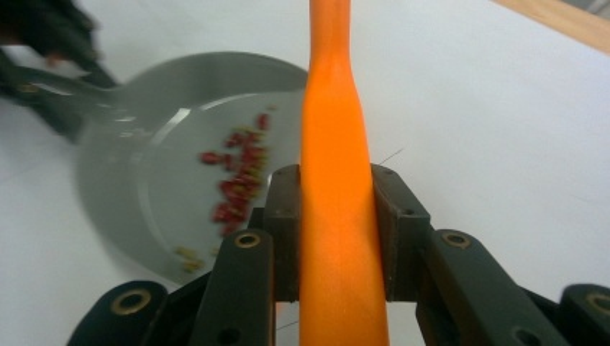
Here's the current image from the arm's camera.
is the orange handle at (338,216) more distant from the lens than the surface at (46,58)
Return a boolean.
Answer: False
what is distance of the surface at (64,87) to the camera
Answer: 21.0 centimetres
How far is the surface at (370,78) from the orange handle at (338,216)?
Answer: 21.4 centimetres
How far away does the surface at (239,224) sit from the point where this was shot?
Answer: 20.4 centimetres
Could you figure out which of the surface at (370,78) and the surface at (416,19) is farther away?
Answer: The surface at (416,19)
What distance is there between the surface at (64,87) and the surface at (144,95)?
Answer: 4.9 centimetres
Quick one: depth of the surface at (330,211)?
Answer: 8.7 centimetres
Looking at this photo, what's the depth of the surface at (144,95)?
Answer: 23.7 centimetres
